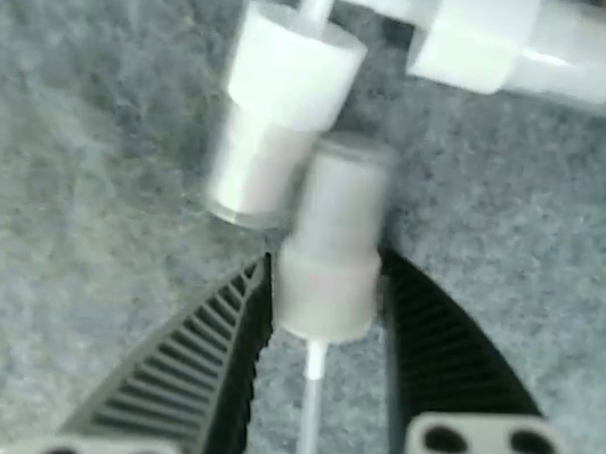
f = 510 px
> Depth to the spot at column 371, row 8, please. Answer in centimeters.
10.6 centimeters
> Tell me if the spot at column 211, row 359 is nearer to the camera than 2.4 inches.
no
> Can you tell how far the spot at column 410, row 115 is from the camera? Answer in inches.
4.7 inches
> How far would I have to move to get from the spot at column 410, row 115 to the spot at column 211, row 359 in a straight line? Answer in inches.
2.7 inches
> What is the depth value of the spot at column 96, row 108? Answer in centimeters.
12.7 centimeters
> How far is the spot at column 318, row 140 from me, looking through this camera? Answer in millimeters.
111 millimeters
